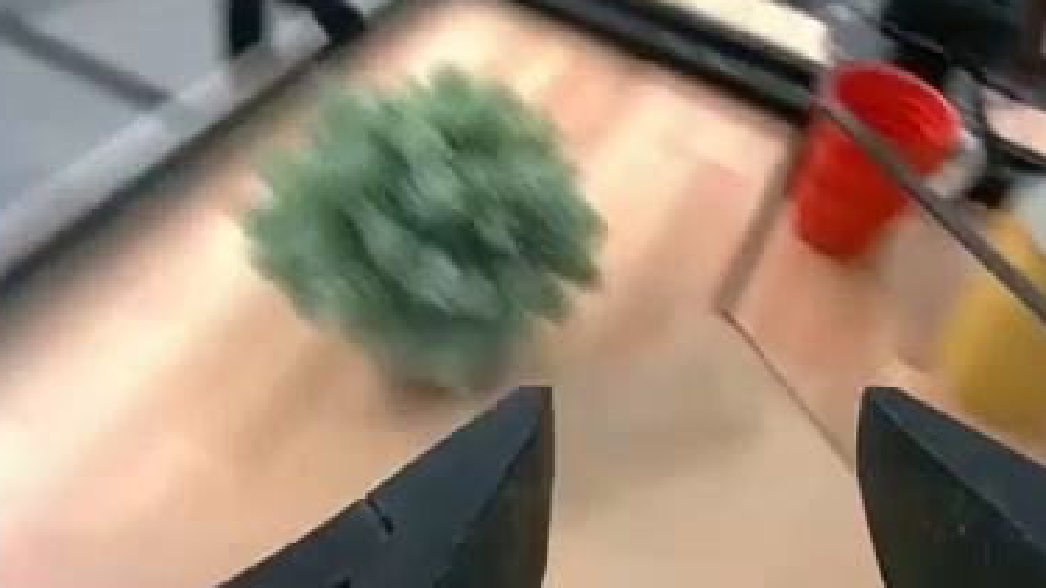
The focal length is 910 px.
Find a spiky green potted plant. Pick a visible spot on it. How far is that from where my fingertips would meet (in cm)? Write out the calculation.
Where the fingertips would meet: pixel (720, 430), depth ≈ 11.0 cm
Spiky green potted plant: pixel (422, 227), depth ≈ 36.2 cm
Ahead = object depth - fingertip depth = 36.2 - 11.0 = 25.2 cm
Right of the fingertips ≈ -9.6 cm
Down from the fingertips ≈ -3.7 cm
Straight-line distance = √(ahead² + right² + down²) = √(25.2² + (-9.6)² + (-3.7)²) = 27.2 cm
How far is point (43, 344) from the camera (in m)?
0.41
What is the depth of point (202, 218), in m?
0.49
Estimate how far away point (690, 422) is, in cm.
41.5
